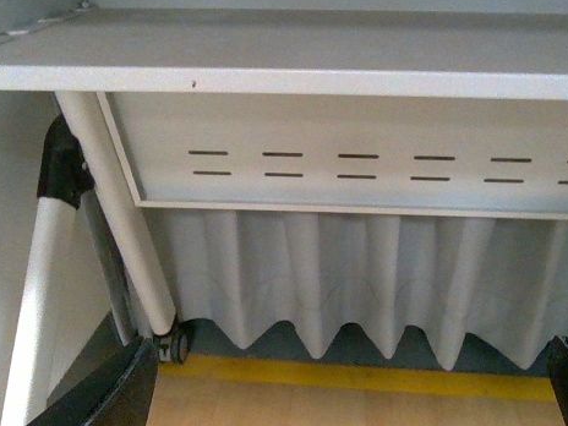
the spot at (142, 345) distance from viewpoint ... 9.4 centimeters.
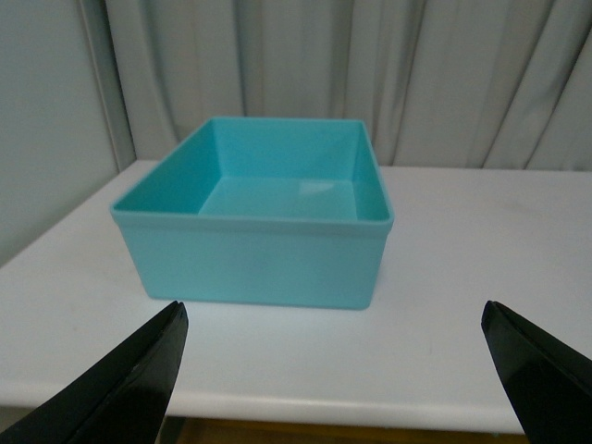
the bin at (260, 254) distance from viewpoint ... 33.7 centimeters.
